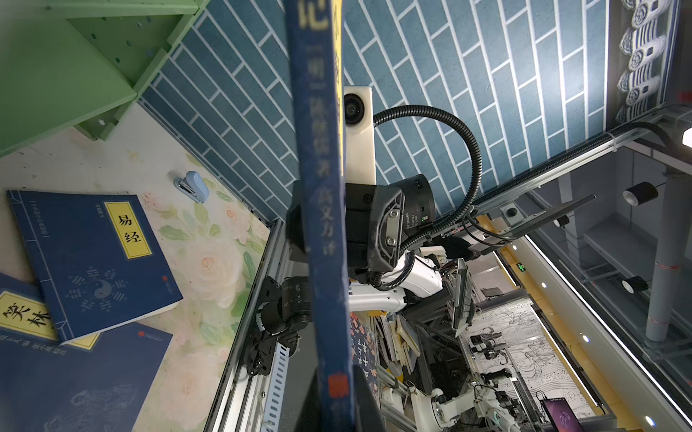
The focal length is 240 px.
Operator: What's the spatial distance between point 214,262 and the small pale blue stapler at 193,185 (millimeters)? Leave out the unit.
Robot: 150
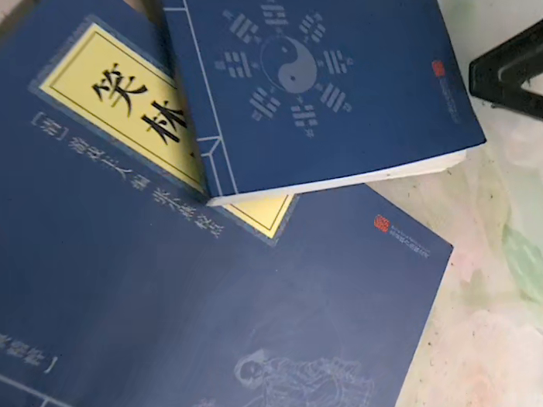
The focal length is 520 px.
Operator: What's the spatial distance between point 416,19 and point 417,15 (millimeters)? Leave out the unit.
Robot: 3
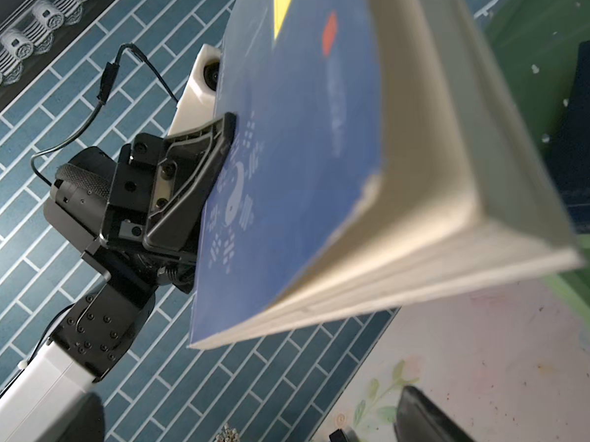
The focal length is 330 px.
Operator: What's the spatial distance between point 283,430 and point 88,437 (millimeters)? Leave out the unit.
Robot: 710
